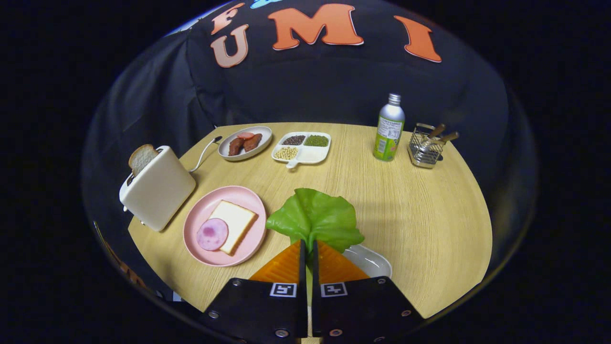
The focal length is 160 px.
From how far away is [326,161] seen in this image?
0.405 m

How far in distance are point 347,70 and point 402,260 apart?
2.251 feet

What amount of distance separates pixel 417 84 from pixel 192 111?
1349 mm

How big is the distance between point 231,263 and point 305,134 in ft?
1.529

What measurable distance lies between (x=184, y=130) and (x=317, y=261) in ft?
4.133

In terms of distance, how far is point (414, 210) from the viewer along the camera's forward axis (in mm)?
265

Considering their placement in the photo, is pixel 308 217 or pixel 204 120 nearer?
pixel 308 217

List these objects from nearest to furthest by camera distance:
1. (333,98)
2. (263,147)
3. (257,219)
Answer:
(257,219)
(263,147)
(333,98)

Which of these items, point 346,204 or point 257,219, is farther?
point 257,219

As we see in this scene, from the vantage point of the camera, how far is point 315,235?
13.8cm

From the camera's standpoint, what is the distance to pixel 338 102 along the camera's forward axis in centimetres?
58.4

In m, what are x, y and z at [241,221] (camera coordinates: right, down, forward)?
(-0.132, 0.097, 0.271)

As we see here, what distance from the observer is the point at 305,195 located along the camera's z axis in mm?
168

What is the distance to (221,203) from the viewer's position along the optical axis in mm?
305

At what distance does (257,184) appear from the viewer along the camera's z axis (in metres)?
0.378

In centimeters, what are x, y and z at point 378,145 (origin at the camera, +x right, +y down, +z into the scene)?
(17.0, -9.4, 36.0)

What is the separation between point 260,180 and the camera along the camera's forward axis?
15.24 inches

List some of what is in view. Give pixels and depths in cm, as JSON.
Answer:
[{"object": "wooden tabletop", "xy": [420, 215], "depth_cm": 25.4}, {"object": "broad green lettuce leaf", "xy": [315, 218], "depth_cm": 15.4}, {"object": "white tray", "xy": [370, 260], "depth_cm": 20.1}]
